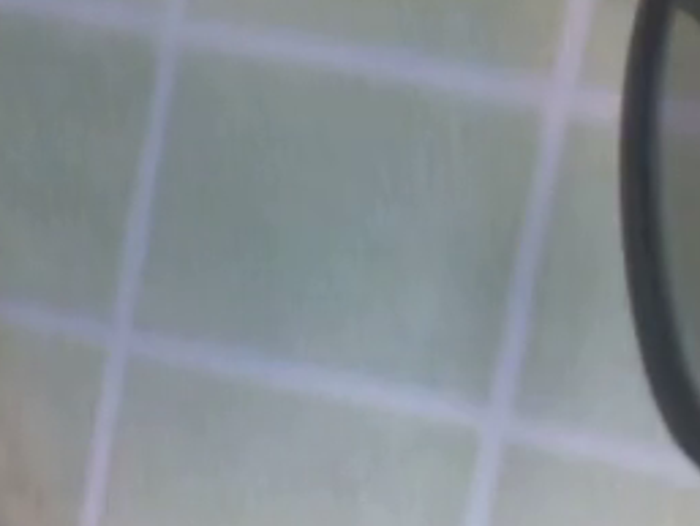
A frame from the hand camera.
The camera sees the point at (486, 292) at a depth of 19.7 centimetres.
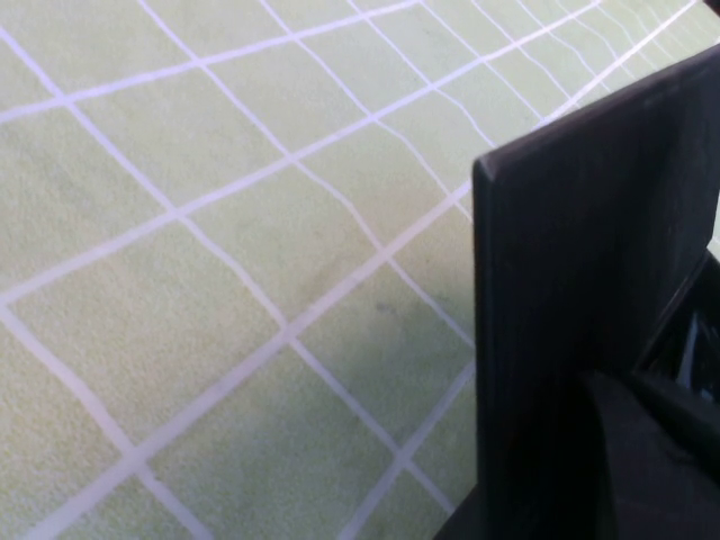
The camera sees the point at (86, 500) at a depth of 11.7 centimetres.
